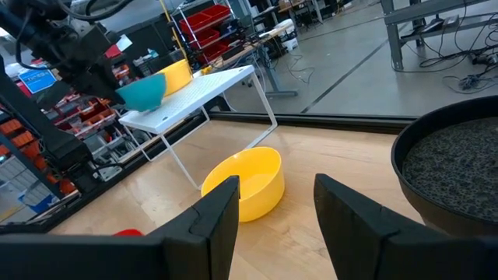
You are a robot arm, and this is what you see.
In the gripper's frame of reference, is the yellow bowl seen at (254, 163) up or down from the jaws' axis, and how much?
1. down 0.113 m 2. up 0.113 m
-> 1.
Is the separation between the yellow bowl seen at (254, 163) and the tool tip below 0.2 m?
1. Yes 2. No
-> 2.
